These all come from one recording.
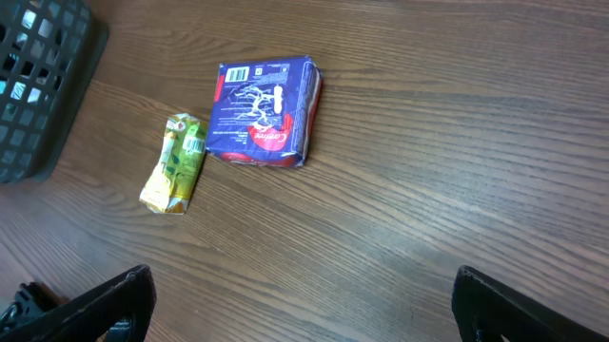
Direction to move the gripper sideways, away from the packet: right.
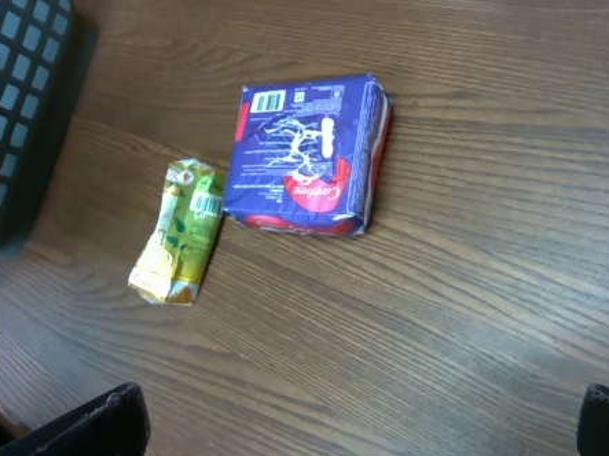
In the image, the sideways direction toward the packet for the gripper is left.
